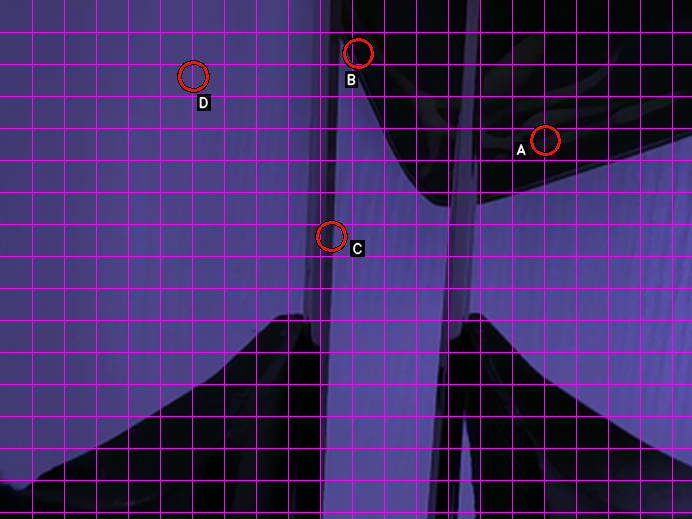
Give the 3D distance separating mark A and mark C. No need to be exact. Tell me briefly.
About 78 mm apart.
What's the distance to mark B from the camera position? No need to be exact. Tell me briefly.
Around 211 mm.
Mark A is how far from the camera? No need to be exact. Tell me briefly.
Depth: 216 mm.
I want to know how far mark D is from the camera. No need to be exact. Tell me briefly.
Around 244 mm.
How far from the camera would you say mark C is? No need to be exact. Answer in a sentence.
It's 254 mm away.
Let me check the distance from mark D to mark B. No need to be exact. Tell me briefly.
Best guess: 62 mm.
